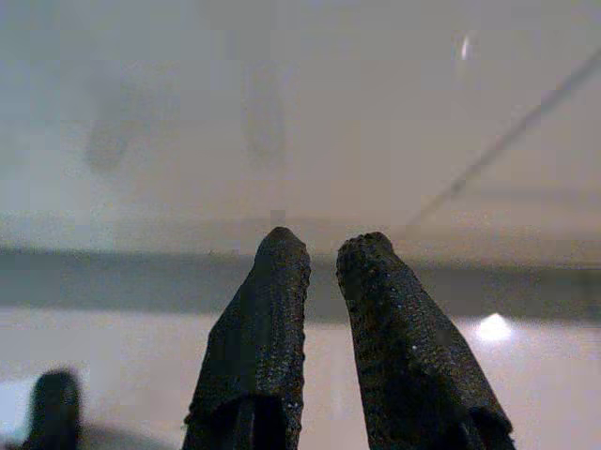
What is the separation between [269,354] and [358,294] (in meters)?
0.031

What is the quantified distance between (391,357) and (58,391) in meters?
0.657

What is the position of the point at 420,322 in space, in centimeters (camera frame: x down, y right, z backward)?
(1.8, 2.1, -6.4)

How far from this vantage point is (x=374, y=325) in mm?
74

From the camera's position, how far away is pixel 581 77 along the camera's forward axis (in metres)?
0.202

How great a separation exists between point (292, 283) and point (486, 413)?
0.038 meters

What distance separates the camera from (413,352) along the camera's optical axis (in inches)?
2.40

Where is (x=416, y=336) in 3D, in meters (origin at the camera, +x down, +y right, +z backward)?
(0.019, 0.020, -0.062)

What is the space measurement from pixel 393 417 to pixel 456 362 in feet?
0.048

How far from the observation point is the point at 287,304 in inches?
2.68

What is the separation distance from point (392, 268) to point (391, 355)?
18 mm

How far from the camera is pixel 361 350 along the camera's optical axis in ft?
0.261

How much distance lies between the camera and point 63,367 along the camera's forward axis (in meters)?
0.592

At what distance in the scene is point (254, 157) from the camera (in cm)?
28.5

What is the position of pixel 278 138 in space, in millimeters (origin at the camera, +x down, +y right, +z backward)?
(-57, -14, -259)

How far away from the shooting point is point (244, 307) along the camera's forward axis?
6.8 cm

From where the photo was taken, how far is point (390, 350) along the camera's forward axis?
6.6 centimetres

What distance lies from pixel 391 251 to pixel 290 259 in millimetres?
24
